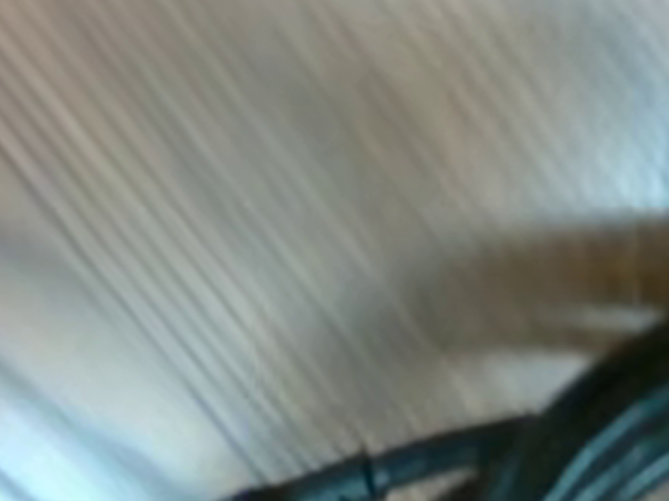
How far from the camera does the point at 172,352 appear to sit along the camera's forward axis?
0.544 ft

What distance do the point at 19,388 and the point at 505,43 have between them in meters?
0.099

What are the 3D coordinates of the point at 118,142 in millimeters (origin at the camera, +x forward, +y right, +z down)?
(165, -34, -17)

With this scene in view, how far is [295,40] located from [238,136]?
18mm

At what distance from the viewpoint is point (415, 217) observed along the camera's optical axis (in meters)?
0.159

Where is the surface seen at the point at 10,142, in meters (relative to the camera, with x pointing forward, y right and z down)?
(0.168, -0.052, -0.017)

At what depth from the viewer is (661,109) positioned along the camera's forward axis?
153 mm

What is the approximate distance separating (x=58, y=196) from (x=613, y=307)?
0.093 m

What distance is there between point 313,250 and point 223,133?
2.4 centimetres

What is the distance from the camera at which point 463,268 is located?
0.158 metres

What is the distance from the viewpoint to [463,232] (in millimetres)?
158

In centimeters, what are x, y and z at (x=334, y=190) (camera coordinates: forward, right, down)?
(16.1, 0.0, -0.9)

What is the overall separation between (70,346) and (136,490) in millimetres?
27

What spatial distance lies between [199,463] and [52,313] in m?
0.035

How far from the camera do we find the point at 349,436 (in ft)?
0.532

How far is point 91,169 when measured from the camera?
16.6 centimetres

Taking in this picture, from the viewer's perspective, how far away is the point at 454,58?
0.515 ft

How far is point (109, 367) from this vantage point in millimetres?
167
